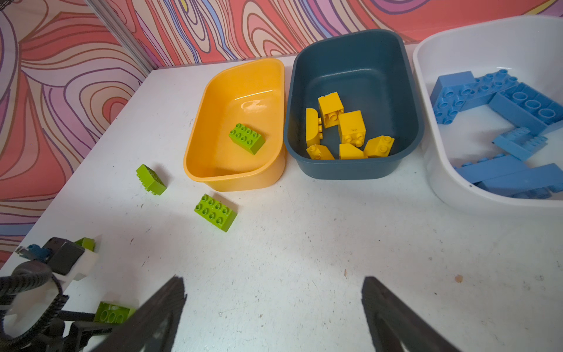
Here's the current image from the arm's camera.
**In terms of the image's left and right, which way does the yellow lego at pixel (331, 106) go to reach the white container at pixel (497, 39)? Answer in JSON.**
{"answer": "right"}

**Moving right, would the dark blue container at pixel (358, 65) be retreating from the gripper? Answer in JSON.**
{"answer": true}

